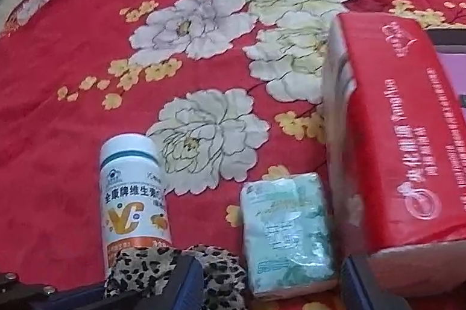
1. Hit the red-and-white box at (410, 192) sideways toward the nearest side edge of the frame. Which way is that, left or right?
right
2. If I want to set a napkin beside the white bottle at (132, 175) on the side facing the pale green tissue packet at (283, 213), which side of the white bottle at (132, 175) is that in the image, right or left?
right
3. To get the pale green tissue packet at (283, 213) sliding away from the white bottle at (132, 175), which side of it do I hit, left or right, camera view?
left
